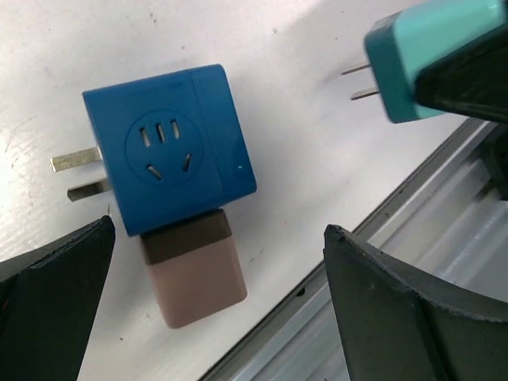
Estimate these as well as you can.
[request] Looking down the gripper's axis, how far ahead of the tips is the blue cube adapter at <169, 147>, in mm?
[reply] 24
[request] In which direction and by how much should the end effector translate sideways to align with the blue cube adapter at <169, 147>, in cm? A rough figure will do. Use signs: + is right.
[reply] -2
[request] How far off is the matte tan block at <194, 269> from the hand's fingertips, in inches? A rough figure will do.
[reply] 1
